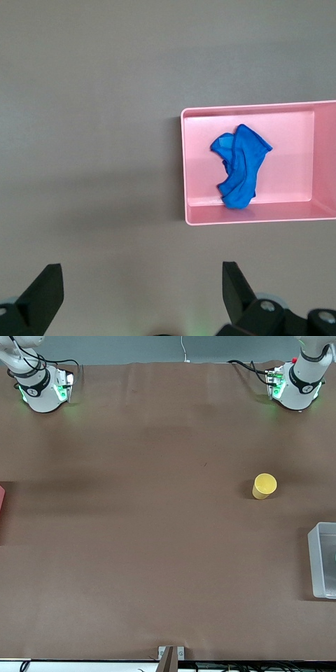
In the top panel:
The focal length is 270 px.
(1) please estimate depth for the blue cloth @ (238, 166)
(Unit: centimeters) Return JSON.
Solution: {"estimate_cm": 61.3}
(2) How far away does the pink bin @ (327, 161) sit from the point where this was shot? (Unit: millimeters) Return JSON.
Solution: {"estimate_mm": 591}
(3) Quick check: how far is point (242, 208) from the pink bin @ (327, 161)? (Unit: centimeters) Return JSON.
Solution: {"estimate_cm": 20.7}
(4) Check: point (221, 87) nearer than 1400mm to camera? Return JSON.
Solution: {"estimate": true}
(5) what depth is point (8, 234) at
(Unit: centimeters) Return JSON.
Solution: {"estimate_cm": 68.1}
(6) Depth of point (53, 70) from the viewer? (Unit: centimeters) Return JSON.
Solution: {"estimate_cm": 61.7}
